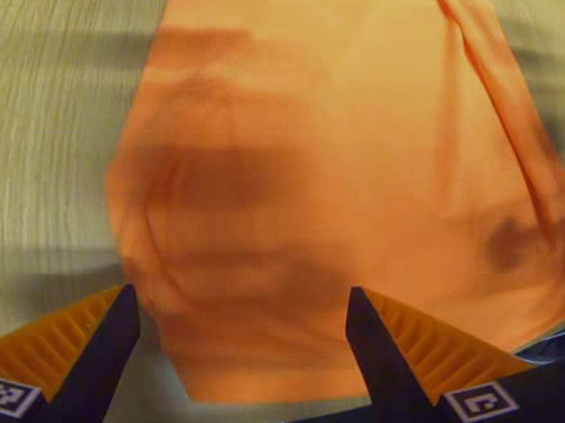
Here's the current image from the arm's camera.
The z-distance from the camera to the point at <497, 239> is 9.8 inches.
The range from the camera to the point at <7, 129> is 6.9 inches.
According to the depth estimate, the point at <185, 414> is 7.4 inches from the camera.
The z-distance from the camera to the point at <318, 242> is 8.5 inches.
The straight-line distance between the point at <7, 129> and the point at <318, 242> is 7.0 inches.
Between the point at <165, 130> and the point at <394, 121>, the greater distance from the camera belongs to the point at <394, 121>.
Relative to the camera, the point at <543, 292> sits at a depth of 9.9 inches.
